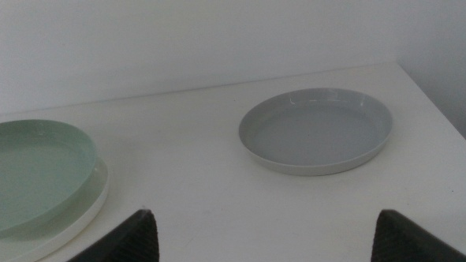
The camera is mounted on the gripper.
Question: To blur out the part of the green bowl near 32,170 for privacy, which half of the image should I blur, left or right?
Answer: left

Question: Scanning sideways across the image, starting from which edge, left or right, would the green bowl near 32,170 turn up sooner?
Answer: left

